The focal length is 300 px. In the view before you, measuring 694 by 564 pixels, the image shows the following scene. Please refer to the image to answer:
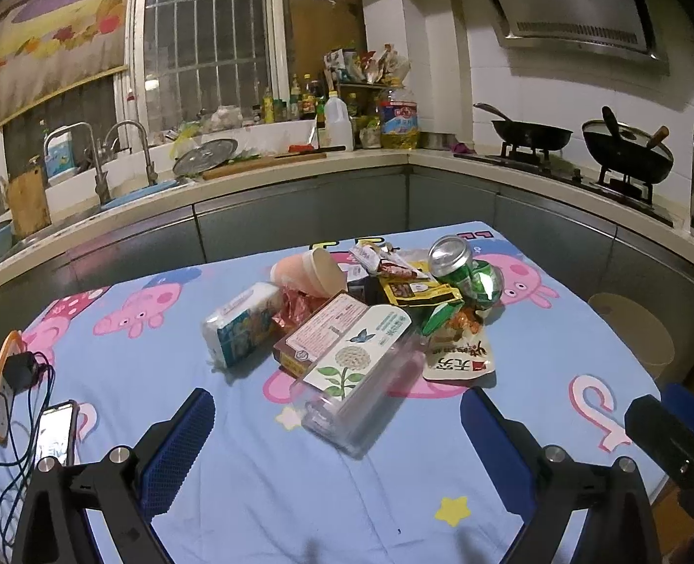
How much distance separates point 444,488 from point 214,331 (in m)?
0.249

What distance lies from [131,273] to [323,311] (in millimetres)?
674

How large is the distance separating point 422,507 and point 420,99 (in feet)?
5.123

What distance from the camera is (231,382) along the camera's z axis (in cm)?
29.7

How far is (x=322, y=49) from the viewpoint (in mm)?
1259

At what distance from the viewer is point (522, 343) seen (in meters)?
0.324

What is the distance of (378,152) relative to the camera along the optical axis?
3.484 ft

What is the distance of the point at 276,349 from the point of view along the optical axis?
0.288 metres

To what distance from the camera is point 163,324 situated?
0.391 meters

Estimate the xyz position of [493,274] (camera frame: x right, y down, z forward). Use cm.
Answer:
(17.9, -1.1, 33.9)

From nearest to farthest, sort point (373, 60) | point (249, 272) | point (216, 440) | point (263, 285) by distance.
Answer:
1. point (216, 440)
2. point (263, 285)
3. point (249, 272)
4. point (373, 60)

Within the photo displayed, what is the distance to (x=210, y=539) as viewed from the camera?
5.85 inches

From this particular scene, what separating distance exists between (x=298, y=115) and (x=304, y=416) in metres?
1.442

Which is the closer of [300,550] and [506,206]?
[300,550]

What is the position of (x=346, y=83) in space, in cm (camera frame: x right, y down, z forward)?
(0.7, -92.4, 118.7)

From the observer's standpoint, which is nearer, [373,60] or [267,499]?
[267,499]

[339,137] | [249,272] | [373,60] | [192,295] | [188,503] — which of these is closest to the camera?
[188,503]

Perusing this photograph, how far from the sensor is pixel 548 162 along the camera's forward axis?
0.816 metres

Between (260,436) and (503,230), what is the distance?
2.750 ft

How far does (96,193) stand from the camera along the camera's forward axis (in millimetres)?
848

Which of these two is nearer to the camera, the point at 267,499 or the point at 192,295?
the point at 267,499

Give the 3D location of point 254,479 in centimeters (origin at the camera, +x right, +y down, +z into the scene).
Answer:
(-7.5, 16.2, 20.2)

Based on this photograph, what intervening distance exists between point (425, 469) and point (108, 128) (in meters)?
1.532
